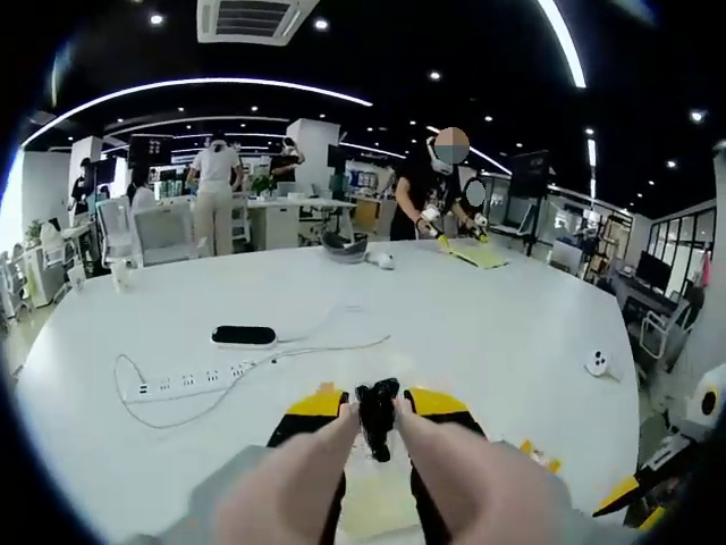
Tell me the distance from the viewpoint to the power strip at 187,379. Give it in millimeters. about 251 millimeters
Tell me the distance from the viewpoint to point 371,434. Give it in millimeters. about 105 millimeters
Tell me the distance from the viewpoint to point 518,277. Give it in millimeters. about 905 millimeters
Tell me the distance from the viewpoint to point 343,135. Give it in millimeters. about 5140 millimeters
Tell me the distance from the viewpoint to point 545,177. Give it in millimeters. about 1195 millimeters
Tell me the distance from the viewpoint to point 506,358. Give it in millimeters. about 397 millimeters
